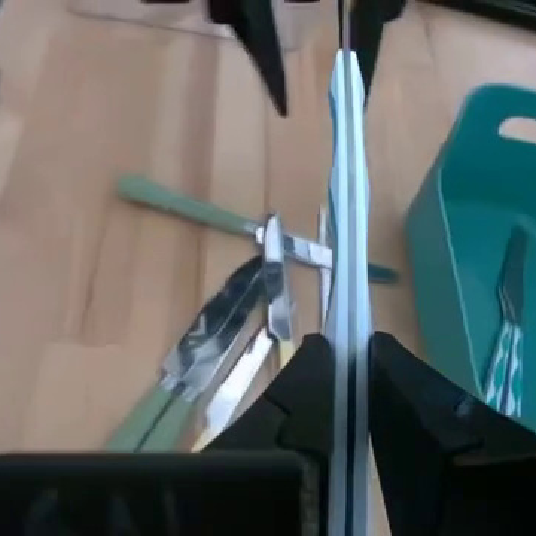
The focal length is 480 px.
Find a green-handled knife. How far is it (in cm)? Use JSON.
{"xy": [149, 431], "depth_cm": 27.0}
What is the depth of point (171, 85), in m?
0.401
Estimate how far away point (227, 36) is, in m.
0.446
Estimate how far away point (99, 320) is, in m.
0.296
